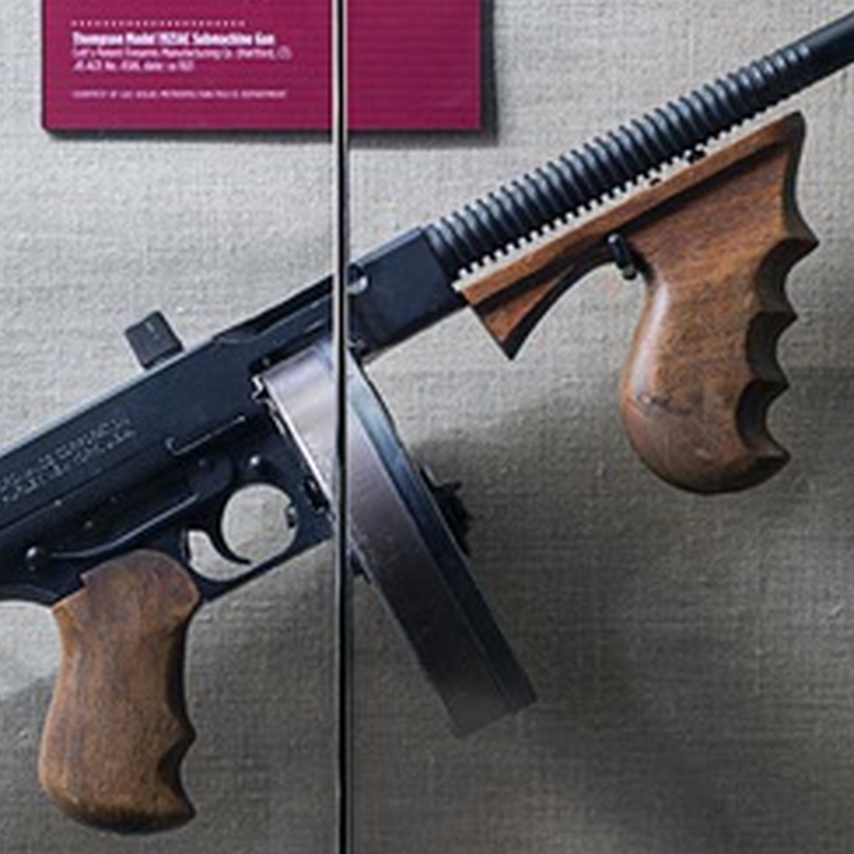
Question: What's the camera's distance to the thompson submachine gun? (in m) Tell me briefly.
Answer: Looks like 1.27 m.

